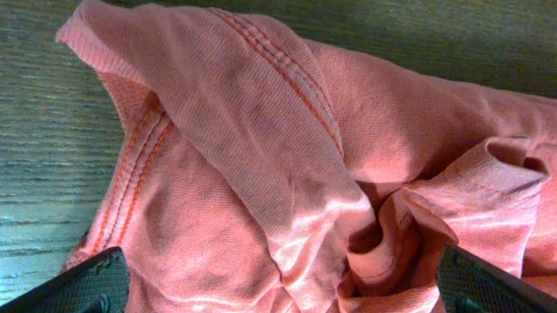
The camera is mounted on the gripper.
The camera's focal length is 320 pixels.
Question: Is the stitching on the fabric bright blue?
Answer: No, it's reddish-orange.

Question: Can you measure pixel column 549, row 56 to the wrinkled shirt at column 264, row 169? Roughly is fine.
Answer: 17 centimeters

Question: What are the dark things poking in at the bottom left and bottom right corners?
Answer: Probably the gripper's fingers.

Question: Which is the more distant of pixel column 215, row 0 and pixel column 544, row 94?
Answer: Pixel column 544, row 94

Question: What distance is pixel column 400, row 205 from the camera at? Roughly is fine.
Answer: 12 centimeters

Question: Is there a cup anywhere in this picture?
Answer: No, there isn't.

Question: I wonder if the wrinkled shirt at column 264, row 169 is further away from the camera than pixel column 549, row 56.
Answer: No

